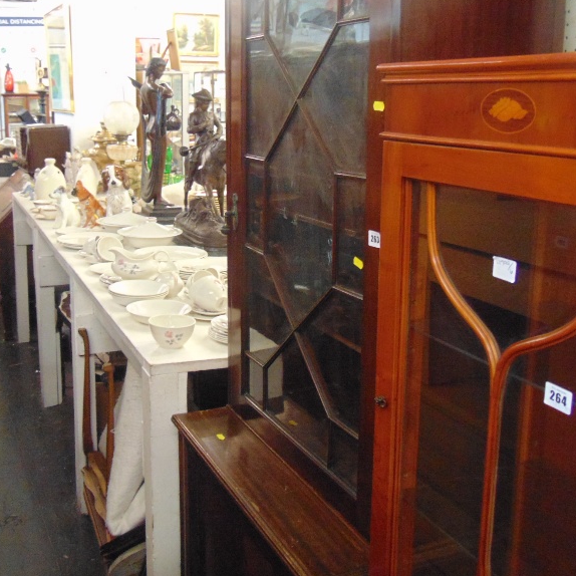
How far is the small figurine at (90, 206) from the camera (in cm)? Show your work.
Endpoints: (79, 180), (93, 226)
Actual size: about 23.7 cm
Size in pixels = sqrt((93 - 79)^2 + (226 - 180)^2) = 48 px
Focal length: about 730 px
Distance from the camera = focal length * actual size / size in pixels = 730 * 23.7 / 48 = 360.4 cm
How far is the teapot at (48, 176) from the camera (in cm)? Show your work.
Endpoints: (48, 157), (48, 199)
Actual size: about 25.2 cm
Size in pixels = 199 - 157 = 42 px
Distance from the camera = focal length * actual size / size in pixels = 730 * 25.2 / 42 = 438.0 cm
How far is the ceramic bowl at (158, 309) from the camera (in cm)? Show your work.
Endpoints: (130, 315), (184, 302)
Actual size: about 16.9 cm
Size in pixels = sqrt((184 - 130)^2 + (315 - 302)^2) = 56 px
Distance from the camera = focal length * actual size / size in pixels = 730 * 16.9 / 56 = 220.3 cm
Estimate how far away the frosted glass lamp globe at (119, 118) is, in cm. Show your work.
Endpoints: (121, 100), (121, 140)
Actual size: about 23.8 cm
Size in pixels = 140 - 100 = 40 px
Distance from the camera = focal length * actual size / size in pixels = 730 * 23.8 / 40 = 434.4 cm
